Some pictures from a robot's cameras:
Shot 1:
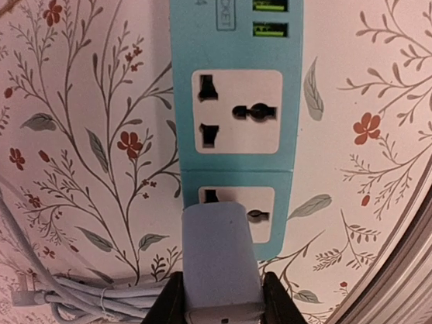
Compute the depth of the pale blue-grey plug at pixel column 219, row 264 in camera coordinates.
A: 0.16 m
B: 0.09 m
B: 0.09 m
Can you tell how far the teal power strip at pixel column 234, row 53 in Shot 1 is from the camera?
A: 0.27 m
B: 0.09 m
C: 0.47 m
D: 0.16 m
B: 0.09 m
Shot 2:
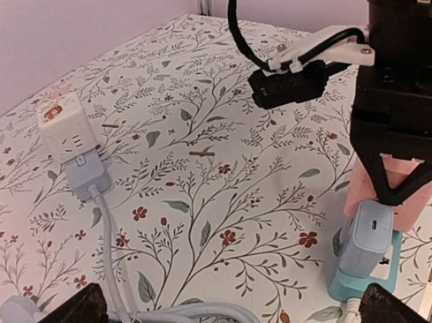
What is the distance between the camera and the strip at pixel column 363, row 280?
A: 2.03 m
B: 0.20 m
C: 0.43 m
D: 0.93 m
B: 0.20 m
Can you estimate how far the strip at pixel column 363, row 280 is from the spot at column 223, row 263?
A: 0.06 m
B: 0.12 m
B: 0.12 m
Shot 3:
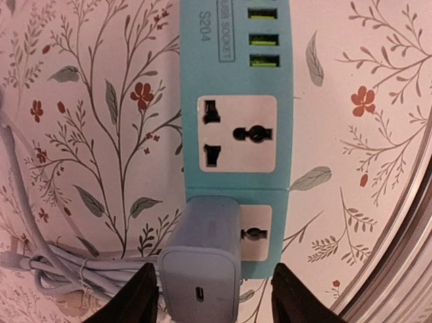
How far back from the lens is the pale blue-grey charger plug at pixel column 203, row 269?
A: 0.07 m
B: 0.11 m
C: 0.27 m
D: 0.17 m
A: 0.07 m
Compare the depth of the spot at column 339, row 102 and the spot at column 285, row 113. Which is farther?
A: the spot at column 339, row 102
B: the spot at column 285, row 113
A: the spot at column 339, row 102
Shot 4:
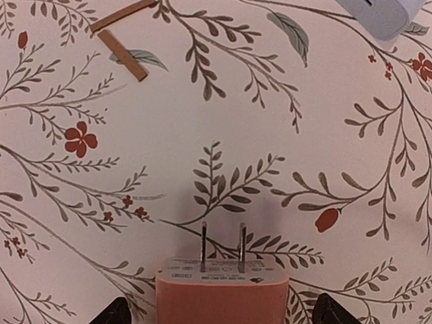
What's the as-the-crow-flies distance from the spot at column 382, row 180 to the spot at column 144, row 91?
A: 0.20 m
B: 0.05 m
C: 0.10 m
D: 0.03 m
C: 0.10 m
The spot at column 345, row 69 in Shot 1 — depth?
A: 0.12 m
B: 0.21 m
A: 0.12 m
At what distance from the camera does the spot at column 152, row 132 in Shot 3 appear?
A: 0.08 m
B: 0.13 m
B: 0.13 m
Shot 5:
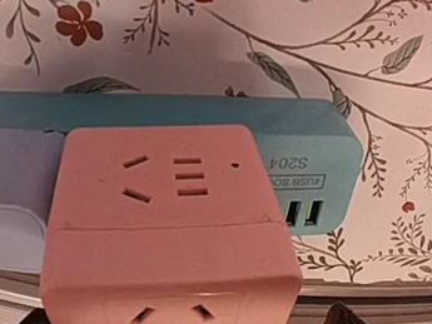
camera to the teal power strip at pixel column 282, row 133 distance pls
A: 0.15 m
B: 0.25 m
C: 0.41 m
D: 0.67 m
A: 0.15 m
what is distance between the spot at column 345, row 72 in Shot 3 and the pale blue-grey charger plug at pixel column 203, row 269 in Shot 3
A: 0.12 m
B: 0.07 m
A: 0.12 m
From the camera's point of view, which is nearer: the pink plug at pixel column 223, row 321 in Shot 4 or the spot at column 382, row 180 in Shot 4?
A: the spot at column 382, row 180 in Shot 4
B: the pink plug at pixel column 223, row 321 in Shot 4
B: the pink plug at pixel column 223, row 321 in Shot 4
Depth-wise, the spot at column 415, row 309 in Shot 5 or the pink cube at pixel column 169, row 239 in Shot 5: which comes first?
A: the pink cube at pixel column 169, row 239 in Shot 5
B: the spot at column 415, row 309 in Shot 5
A: the pink cube at pixel column 169, row 239 in Shot 5
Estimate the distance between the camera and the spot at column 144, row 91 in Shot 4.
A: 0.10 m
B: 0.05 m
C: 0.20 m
A: 0.10 m
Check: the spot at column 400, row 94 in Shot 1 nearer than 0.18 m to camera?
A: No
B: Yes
B: Yes
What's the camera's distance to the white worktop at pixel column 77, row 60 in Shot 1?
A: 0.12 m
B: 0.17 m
A: 0.12 m
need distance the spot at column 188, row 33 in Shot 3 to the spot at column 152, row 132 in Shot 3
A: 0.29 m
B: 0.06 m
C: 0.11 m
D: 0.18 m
B: 0.06 m
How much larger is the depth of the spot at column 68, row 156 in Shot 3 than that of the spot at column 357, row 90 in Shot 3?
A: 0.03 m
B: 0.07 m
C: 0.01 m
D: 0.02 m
A: 0.03 m
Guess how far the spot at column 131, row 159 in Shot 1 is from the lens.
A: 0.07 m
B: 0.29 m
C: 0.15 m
C: 0.15 m
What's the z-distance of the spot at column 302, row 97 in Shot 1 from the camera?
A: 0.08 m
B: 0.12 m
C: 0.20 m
B: 0.12 m
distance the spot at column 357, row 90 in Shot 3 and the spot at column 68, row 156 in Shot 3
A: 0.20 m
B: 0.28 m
A: 0.20 m
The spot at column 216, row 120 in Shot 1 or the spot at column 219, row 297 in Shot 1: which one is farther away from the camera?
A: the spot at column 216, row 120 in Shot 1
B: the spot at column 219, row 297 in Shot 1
A: the spot at column 216, row 120 in Shot 1
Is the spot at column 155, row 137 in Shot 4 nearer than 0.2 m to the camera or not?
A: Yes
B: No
A: Yes
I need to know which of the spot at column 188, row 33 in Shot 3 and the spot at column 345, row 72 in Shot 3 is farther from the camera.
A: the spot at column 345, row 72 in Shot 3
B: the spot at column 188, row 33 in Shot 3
A: the spot at column 345, row 72 in Shot 3
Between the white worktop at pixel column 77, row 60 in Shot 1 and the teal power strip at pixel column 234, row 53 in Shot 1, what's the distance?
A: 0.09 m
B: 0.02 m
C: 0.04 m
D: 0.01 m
A: 0.09 m
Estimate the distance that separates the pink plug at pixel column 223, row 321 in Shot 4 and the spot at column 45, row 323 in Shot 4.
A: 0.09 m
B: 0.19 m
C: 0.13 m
A: 0.09 m
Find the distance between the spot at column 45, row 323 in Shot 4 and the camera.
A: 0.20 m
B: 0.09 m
B: 0.09 m
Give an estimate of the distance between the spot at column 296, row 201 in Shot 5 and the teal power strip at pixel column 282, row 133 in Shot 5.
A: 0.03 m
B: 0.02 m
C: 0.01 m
A: 0.03 m
